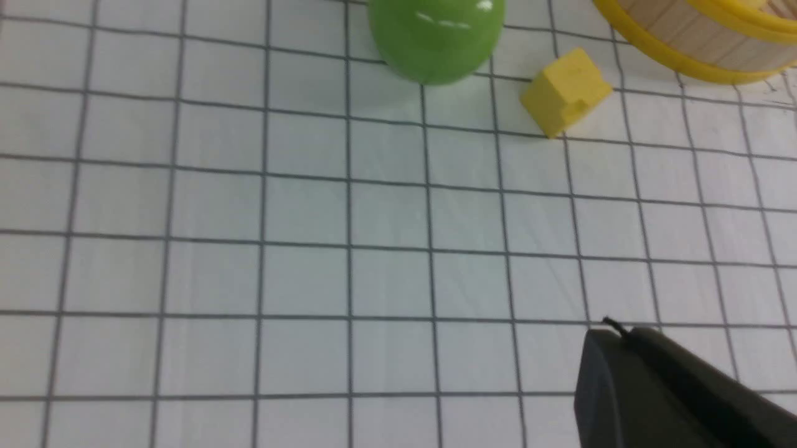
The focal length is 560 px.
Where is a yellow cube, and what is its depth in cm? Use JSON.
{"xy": [568, 89], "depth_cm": 33.6}
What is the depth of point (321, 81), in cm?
34.0
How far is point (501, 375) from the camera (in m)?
0.314
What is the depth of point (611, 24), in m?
0.400
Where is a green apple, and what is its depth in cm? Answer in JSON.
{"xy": [436, 35], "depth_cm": 30.0}
